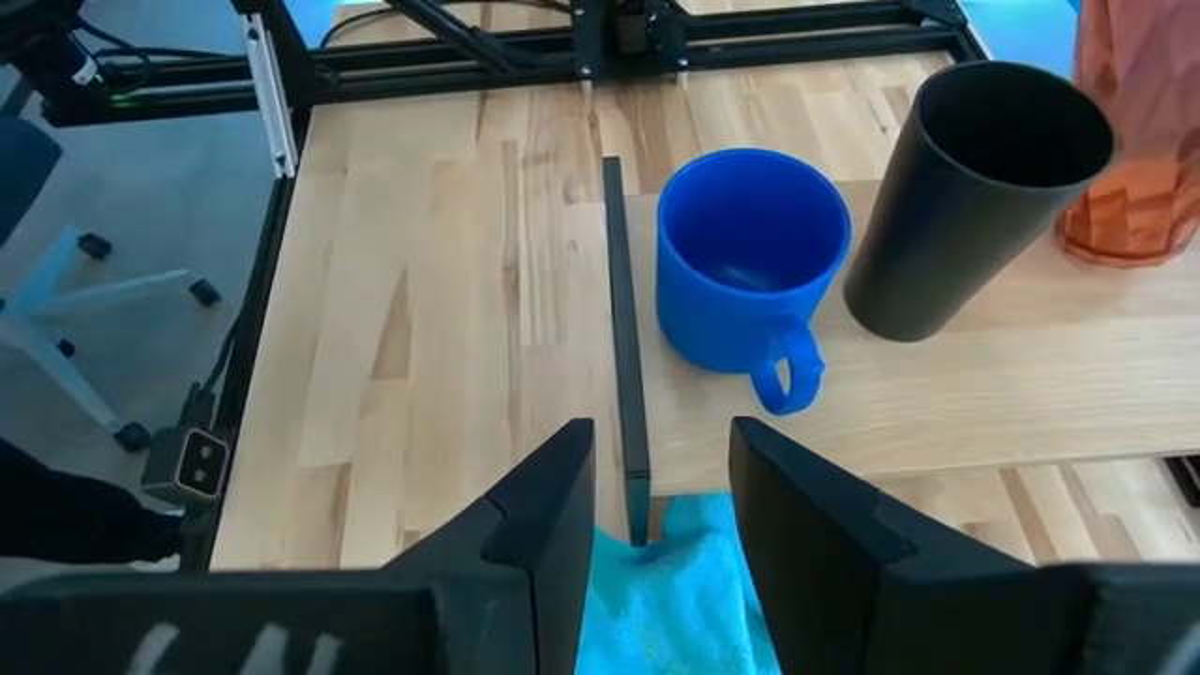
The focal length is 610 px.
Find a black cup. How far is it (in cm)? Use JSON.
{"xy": [1005, 143], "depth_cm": 27.7}
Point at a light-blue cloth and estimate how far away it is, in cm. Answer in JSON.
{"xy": [672, 612], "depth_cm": 37.8}
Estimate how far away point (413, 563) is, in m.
0.06
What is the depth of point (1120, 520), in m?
0.43
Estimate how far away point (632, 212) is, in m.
0.39
